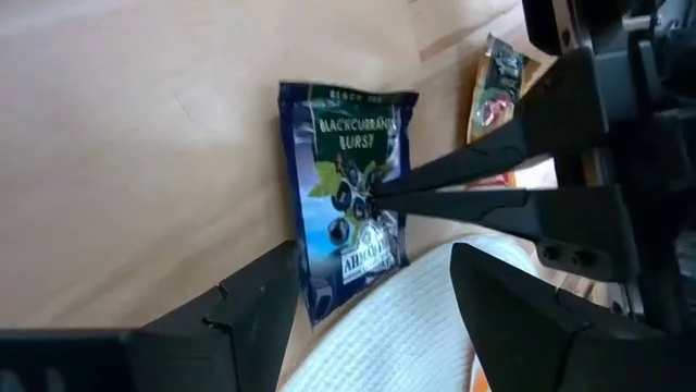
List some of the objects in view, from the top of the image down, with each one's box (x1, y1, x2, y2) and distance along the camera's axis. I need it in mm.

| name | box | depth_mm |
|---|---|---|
| blue tea bag packet | [278, 83, 418, 324] | 117 |
| white textured cloth | [281, 234, 537, 392] | 168 |

